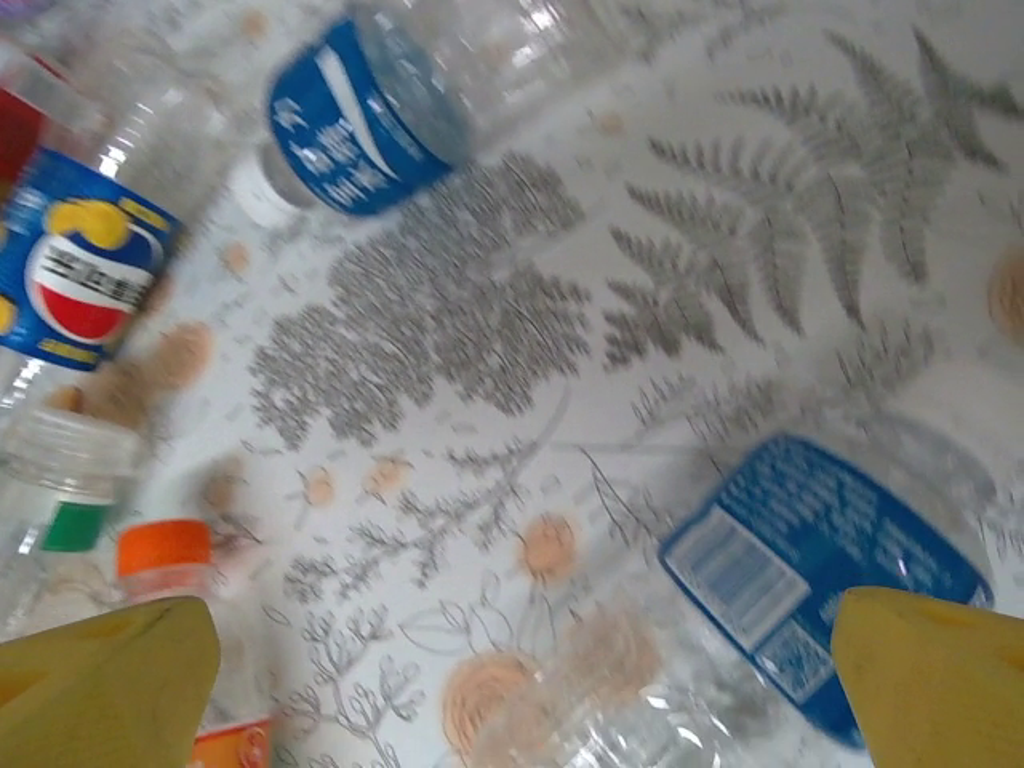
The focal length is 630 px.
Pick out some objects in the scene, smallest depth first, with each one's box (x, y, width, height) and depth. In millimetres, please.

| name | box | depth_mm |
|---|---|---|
| clear plastic bottle | [470, 352, 554, 416] | 188 |
| clear plastic jar | [467, 573, 319, 195] | 192 |
| clear plastic bottle | [232, 0, 400, 226] | 208 |
| clear plastic bottle | [117, 520, 155, 248] | 214 |
| clear plastic bottle | [0, 410, 139, 228] | 231 |
| clear plastic bottle | [0, 34, 230, 395] | 246 |
| clear plastic jar | [69, 30, 165, 197] | 318 |

